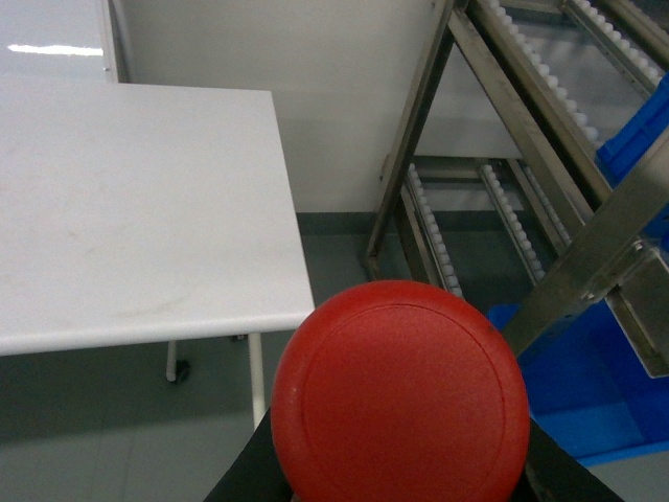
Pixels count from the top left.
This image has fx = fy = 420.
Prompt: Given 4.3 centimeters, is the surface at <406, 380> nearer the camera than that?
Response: no

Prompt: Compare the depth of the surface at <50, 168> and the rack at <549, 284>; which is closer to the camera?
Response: Between the rack at <549, 284> and the surface at <50, 168>, the nearer to the camera turns out to be the surface at <50, 168>.

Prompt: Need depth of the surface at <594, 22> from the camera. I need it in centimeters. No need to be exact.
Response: Looking through the camera, the surface at <594, 22> is about 101 centimeters away.

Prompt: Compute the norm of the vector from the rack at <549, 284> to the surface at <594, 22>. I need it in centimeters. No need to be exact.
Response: Measured in 3D, the distance from the rack at <549, 284> to the surface at <594, 22> is 77 centimeters.

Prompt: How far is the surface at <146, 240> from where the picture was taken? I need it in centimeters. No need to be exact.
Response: The range from the camera to the surface at <146, 240> is 48 centimeters.

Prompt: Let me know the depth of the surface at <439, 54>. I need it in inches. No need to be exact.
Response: Relative to the camera, the surface at <439, 54> sits at a depth of 36 inches.

